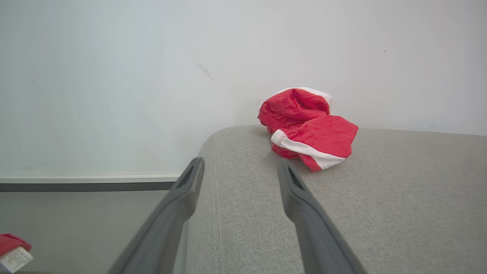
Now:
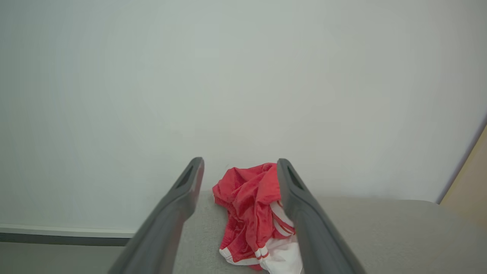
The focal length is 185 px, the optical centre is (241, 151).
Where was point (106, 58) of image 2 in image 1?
out of view
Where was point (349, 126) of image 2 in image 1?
[400, 47]
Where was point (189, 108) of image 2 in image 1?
[214, 34]
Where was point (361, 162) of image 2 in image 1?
[411, 92]
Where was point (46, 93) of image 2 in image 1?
[63, 32]
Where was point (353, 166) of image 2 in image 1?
[400, 97]
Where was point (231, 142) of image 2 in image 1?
[262, 74]
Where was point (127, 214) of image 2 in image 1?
[164, 159]
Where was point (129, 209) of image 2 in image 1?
[165, 154]
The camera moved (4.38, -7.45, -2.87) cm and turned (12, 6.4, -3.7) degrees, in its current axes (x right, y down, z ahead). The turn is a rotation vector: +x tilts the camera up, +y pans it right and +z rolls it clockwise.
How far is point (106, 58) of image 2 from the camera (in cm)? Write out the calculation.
Same point in image 1: out of view, so can't triangulate
Estimated depth ≈ 44.5 cm
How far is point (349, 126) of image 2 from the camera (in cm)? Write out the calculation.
Same point in image 1: (400, 47)
Lens distortion: too large to triangulate
Estimated depth ≈ 66.2 cm
